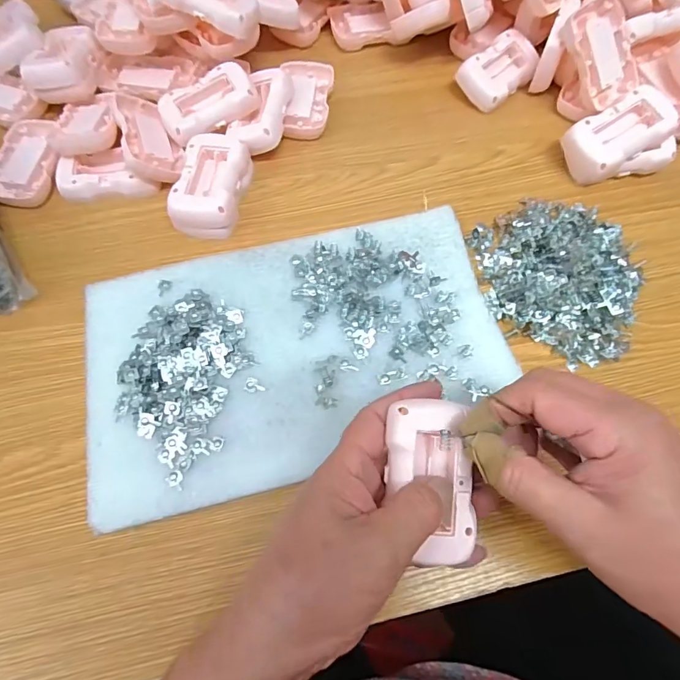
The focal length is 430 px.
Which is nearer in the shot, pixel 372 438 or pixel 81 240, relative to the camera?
pixel 372 438

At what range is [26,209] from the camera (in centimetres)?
37.8

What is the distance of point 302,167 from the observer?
401mm

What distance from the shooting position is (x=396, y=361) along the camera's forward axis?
1.037 feet

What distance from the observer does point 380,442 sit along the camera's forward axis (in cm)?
24.0

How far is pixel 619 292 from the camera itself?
33.1 cm

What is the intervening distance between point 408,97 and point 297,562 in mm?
428

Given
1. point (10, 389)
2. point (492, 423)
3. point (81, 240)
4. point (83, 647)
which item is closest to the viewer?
point (492, 423)

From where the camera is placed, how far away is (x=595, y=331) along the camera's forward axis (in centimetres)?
33.2

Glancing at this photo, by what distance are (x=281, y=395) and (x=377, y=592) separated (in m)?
0.151

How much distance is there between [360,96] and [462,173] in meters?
0.132

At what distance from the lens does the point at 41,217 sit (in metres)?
0.376

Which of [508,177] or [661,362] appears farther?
[508,177]

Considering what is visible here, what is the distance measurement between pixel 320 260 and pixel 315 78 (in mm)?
216

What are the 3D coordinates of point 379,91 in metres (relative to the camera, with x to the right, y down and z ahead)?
(0.040, -0.249, 0.434)

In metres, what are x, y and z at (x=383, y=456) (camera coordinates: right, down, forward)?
(0.025, 0.066, 0.246)

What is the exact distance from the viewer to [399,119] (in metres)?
0.422

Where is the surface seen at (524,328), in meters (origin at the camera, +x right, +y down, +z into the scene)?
(0.142, -0.009, 0.334)

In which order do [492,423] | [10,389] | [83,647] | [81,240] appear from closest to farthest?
[492,423]
[83,647]
[10,389]
[81,240]

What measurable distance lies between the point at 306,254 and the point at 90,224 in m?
0.194

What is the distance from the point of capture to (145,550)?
27.7 centimetres

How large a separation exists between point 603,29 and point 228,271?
1.312ft

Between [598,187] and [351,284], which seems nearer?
[351,284]
